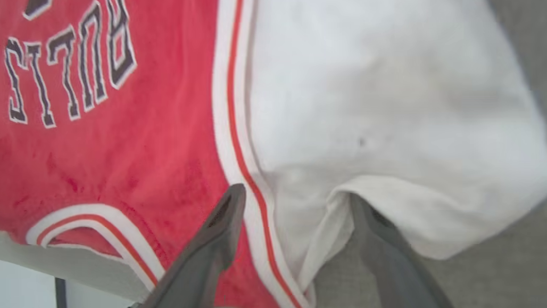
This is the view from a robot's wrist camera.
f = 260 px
<question>Which is further into the scene, the spot at pixel 79,132 or the spot at pixel 175,137?
1. the spot at pixel 175,137 2. the spot at pixel 79,132</question>
<answer>2</answer>
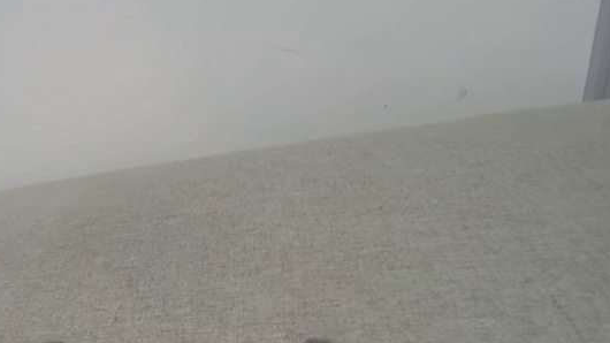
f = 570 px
<question>Which is further into the scene, the spot at pixel 219,161 or the spot at pixel 63,127?
1. the spot at pixel 219,161 2. the spot at pixel 63,127</question>
<answer>2</answer>
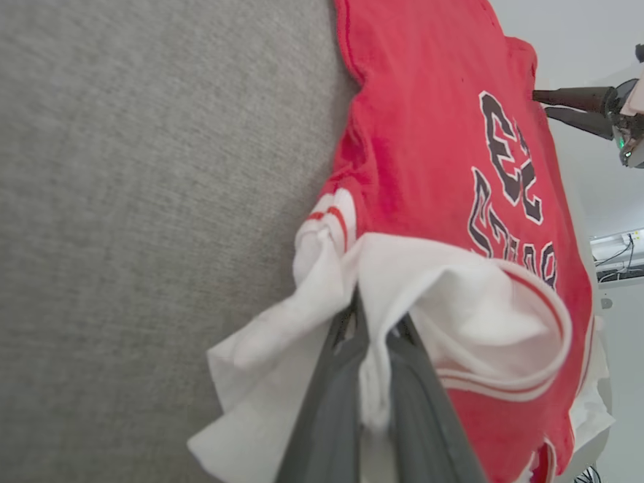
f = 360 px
<question>Which is further into the scene, the spot at pixel 244,76 or the spot at pixel 393,122?
1. the spot at pixel 244,76 2. the spot at pixel 393,122</question>
<answer>2</answer>
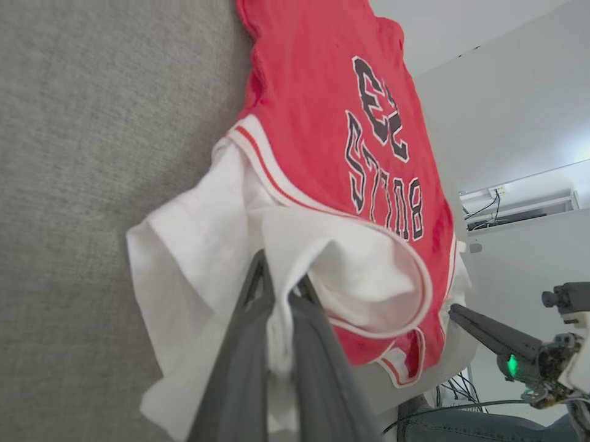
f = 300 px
<question>Which is further into the scene, the spot at pixel 228,73 or the spot at pixel 42,342?
1. the spot at pixel 42,342 2. the spot at pixel 228,73</question>
<answer>2</answer>
